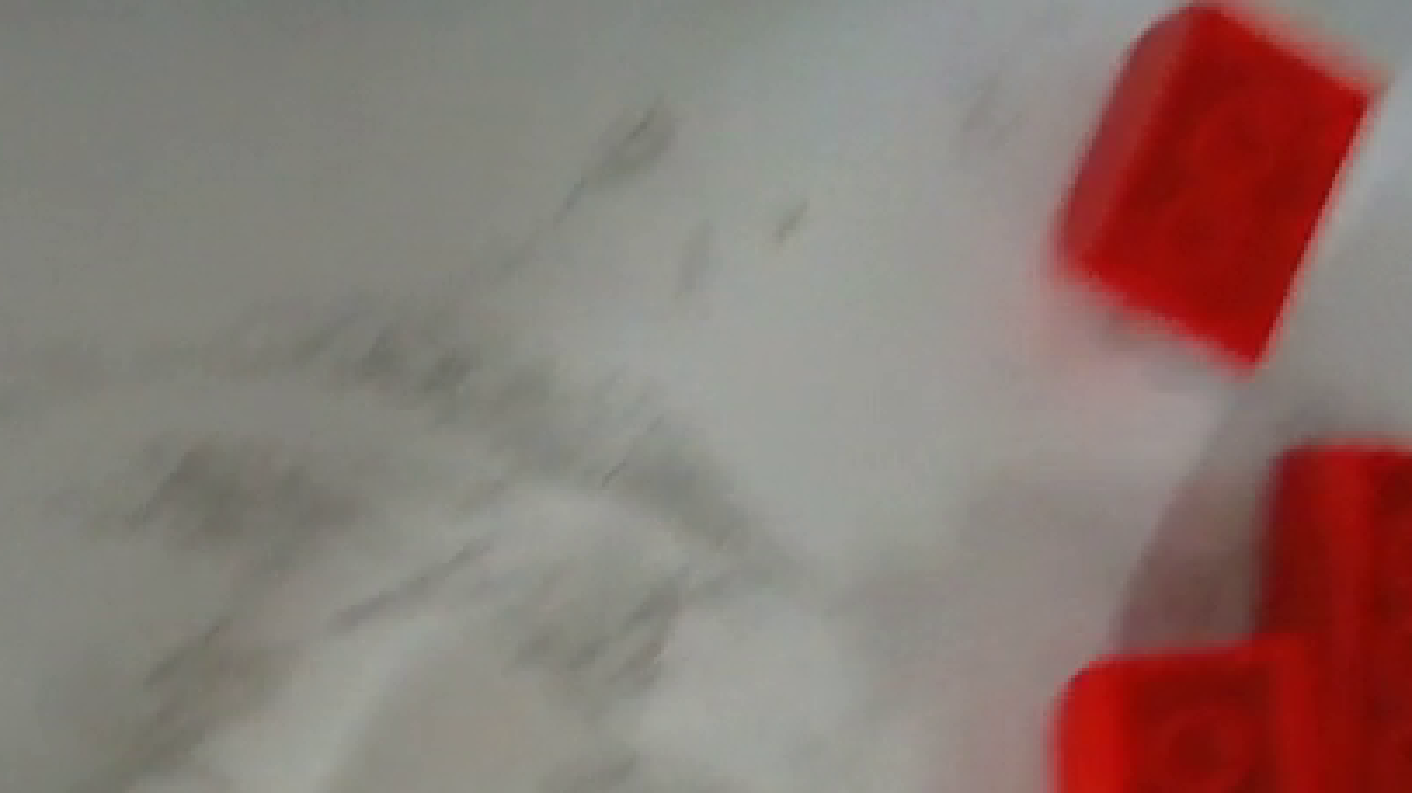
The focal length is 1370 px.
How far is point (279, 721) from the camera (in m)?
0.20
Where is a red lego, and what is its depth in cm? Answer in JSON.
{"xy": [1232, 116], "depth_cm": 20.1}
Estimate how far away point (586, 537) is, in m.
0.21
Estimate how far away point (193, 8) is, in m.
0.20
